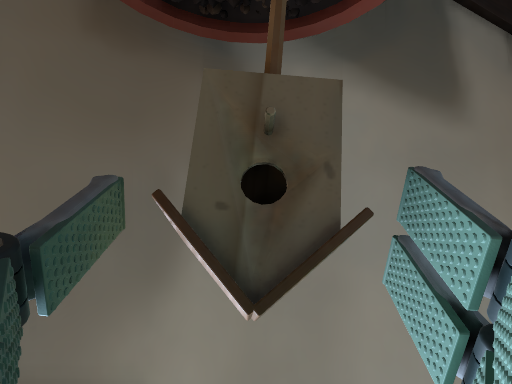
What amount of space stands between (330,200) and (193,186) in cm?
5.7

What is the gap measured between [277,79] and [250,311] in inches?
4.11

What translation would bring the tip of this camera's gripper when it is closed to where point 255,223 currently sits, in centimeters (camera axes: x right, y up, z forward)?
(-0.1, 0.3, -1.4)

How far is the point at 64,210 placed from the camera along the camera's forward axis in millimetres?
143

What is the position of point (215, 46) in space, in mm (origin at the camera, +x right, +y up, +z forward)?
(-52, 186, 508)

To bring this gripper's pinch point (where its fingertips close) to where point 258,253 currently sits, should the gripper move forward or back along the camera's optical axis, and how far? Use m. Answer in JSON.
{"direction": "back", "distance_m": 0.018}

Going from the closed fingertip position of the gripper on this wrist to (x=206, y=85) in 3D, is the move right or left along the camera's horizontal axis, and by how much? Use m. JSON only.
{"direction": "left", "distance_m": 0.024}

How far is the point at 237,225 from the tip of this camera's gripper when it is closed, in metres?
0.017

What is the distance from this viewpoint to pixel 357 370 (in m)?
0.475

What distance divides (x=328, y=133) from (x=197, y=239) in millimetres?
74

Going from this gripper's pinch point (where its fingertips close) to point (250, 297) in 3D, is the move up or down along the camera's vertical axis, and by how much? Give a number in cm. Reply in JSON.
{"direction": "down", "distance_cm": 2.5}

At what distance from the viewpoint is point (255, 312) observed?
0.466 feet

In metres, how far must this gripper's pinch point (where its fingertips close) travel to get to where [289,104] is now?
0.057

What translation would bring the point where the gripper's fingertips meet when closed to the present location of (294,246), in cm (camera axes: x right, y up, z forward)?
(1.4, -0.6, -1.7)

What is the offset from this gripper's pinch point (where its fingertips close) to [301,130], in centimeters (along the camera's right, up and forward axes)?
(1.9, 4.3, 0.0)

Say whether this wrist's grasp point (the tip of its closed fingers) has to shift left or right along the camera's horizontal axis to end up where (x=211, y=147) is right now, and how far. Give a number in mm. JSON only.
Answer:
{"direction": "left", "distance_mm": 20}

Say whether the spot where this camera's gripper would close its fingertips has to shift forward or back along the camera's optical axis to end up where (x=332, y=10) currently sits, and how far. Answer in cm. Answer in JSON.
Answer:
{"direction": "forward", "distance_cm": 17.7}

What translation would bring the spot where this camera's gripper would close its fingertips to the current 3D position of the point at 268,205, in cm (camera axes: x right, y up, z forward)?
(0.4, 1.0, -1.2)

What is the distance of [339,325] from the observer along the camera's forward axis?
0.480 metres

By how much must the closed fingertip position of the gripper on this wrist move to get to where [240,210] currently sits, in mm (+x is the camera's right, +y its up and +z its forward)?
(-7, 8, -13)
